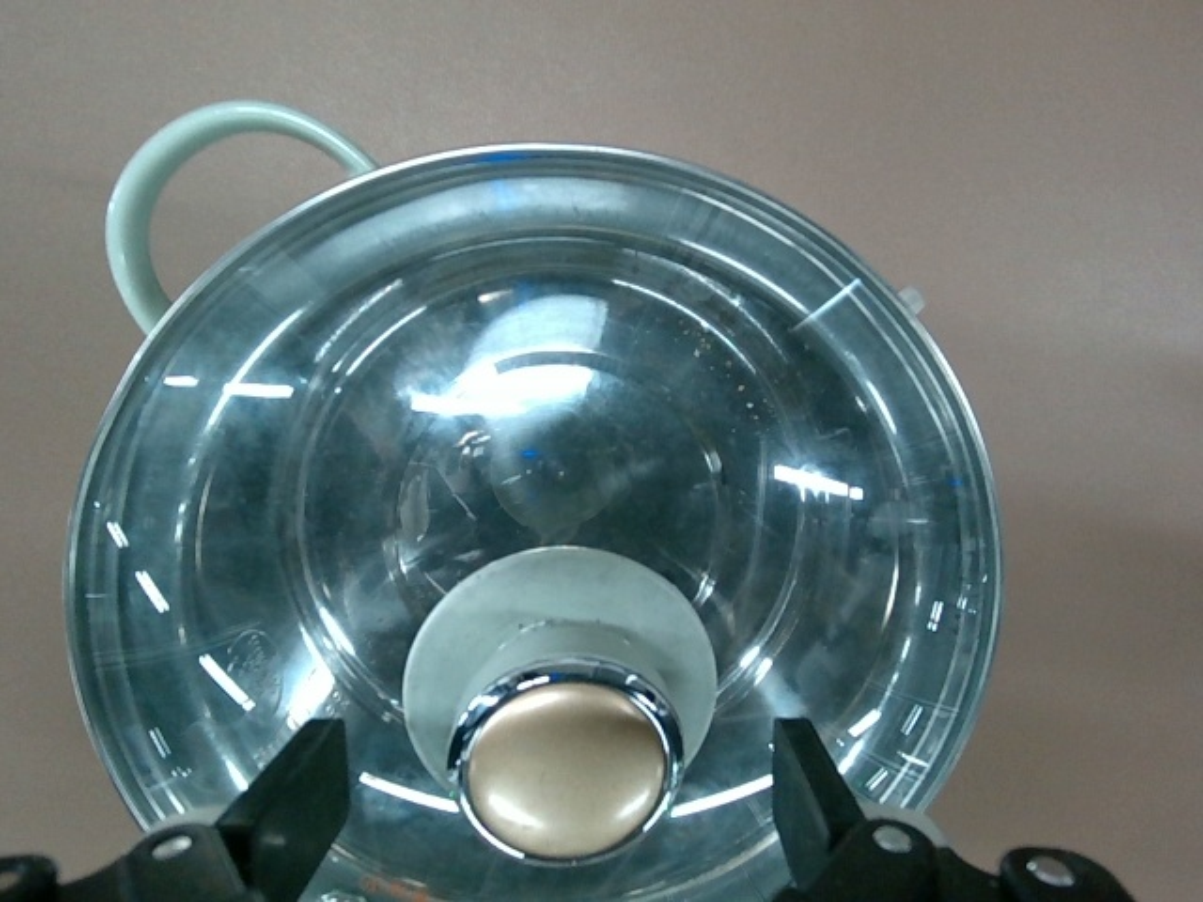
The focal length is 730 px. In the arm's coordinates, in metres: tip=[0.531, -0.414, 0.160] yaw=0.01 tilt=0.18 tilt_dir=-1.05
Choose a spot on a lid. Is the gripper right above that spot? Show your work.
Lid: pixel (491, 356)
Where the gripper would land: (561, 734)
Error right in the picture ≈ -0.015 m
Error up in the picture ≈ 0.078 m
Picture right, in the arm's axes = (cos(yaw), sin(yaw)) = (cos(0.01), sin(0.01)) = (1.000, 0.010)
Picture up, in the arm's axes = (-sin(yaw), cos(yaw)) = (-0.010, 1.000)
Move = error right × picture right + error up × picture up = -0.015 × (1.000, 0.010) + 0.078 × (-0.010, 1.000) = (-0.016, 0.078) m
New position = tip + move = (0.531, -0.414) + (-0.016, 0.078) = (0.515, -0.336) m
Length of the move = √((-0.016)² + 0.078²) = 0.080 m
Lined up (within 0.02 m)? 0.080 ≥ 0.02, so no
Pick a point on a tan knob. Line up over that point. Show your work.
Tan knob: pixel (566, 762)
Where the gripper would land: (561, 734)
Error right in the picture ≈ 0.001 m
Error up in the picture ≈ 0.014 m (measured in the arm's xy plane; from this camera angle, the point appears below the landing spot)
Picture right, in the arm's axes = (cos(yaw), sin(yaw)) = (cos(0.01), sin(0.01)) = (1.000, 0.010)
Picture up, in the arm's axes = (-sin(yaw), cos(yaw)) = (-0.010, 1.000)
Move = error right × picture right + error up × picture up = 0.001 × (1.000, 0.010) + 0.014 × (-0.010, 1.000) = (0.001, 0.014) m
New position = tip + move = (0.531, -0.414) + (0.001, 0.014) = (0.532, -0.400) m
Length of the move = √(0.001² + 0.014²) = 0.014 m
Lined up to begin with (within 0.02 m)? 0.014 < 0.02, so yes
